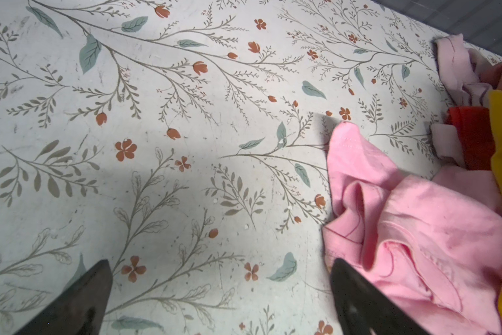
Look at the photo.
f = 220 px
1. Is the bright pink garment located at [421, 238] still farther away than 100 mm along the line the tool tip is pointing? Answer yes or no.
No.
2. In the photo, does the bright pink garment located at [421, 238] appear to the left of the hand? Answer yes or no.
No.
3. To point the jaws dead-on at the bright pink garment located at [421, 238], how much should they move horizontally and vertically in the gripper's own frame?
Right: 165 mm / down: 55 mm.
